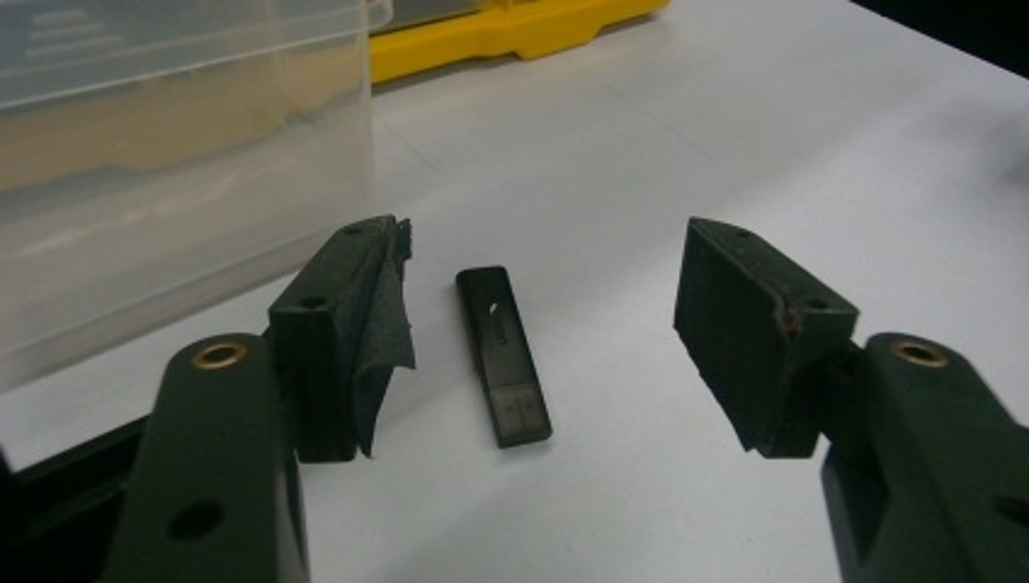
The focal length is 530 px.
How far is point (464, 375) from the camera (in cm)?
16.6
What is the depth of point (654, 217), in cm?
22.5
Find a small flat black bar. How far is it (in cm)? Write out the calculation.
Location: (503, 358)
Endpoints: (474, 364), (528, 348)
Size in pixels = sqrt((528 - 474)**2 + (364 - 348)**2) = 56 px
True size ~ 1.7 cm
Depth = focal length * true size / size in pixels = 530 * 1.7 / 56 = 16.1 cm
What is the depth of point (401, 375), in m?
0.16
